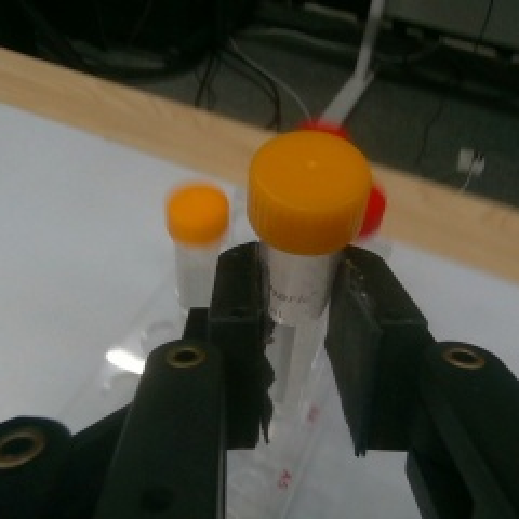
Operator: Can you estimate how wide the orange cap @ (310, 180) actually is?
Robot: 0.016 metres
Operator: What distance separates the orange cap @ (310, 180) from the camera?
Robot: 0.063 metres
